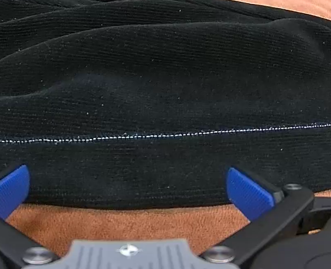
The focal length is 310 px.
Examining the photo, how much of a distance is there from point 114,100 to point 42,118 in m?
0.05

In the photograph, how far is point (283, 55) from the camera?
246 millimetres

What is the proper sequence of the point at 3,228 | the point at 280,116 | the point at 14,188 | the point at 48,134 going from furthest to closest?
1. the point at 280,116
2. the point at 48,134
3. the point at 14,188
4. the point at 3,228

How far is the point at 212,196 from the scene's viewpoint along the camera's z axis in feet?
0.65

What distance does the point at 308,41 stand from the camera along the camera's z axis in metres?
0.25

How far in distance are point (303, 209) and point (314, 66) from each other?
0.681 ft

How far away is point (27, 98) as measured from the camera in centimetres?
19.4

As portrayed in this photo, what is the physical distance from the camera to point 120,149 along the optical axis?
0.652 feet

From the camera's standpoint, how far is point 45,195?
18.0cm

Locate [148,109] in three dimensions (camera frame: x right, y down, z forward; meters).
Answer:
(-0.012, -0.017, 0.213)

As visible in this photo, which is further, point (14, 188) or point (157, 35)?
point (157, 35)

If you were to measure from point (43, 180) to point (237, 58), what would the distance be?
17.0 cm

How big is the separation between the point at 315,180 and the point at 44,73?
0.699ft

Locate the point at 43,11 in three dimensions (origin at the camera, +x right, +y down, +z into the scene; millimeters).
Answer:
(-110, -110, 250)

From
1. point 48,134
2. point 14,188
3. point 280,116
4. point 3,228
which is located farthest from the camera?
point 280,116

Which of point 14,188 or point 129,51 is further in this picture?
point 129,51

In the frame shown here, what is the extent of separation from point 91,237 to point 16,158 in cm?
6.9

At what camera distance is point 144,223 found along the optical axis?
18.6 centimetres

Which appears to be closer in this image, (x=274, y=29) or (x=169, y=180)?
(x=169, y=180)

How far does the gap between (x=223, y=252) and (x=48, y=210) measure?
0.14 meters

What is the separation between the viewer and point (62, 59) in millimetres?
207

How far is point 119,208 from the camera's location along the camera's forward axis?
0.19 meters

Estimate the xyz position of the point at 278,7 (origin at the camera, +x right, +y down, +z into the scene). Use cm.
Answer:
(13.2, -13.9, 31.5)
